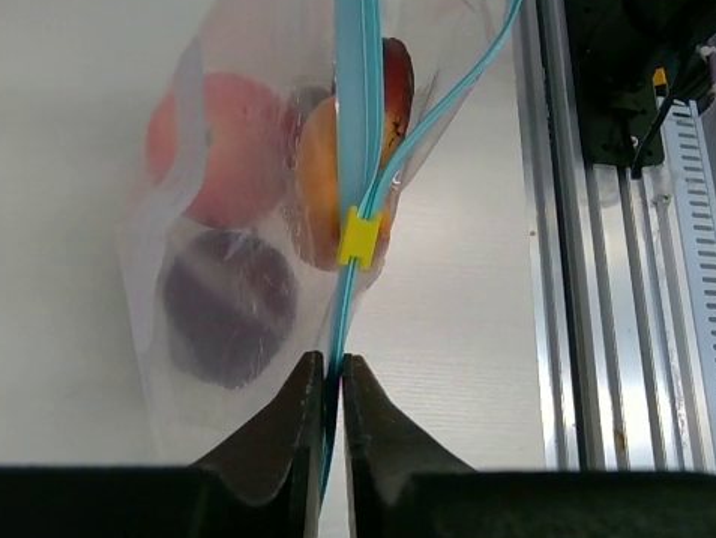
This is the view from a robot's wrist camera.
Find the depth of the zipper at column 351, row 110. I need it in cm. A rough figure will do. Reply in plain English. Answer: Maybe 14 centimeters.
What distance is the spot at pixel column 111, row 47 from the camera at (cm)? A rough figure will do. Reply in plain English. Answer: Looks like 45 centimeters.
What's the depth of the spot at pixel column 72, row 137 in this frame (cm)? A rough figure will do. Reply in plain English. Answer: The spot at pixel column 72, row 137 sits about 42 centimeters away.
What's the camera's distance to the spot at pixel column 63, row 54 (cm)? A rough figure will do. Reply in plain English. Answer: 44 centimeters, roughly.
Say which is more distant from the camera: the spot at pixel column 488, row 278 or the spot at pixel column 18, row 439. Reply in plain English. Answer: I think the spot at pixel column 488, row 278.
